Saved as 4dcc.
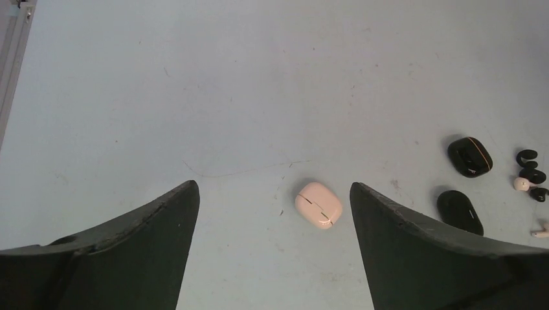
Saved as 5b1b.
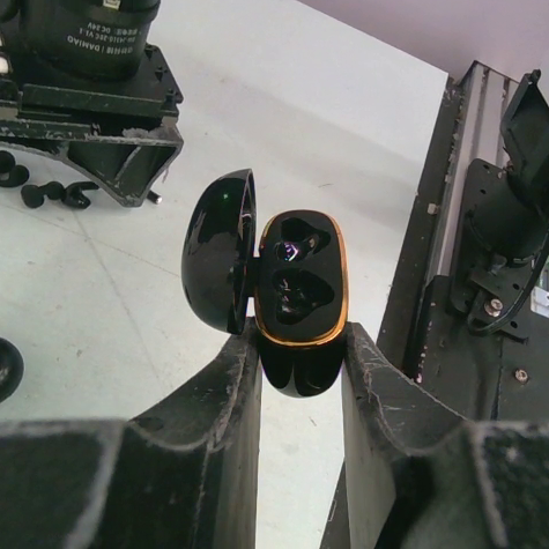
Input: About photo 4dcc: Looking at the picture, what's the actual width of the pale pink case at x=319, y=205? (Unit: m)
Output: It measures about 0.054m.
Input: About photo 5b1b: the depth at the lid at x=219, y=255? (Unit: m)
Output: Roughly 0.112m from the viewpoint.
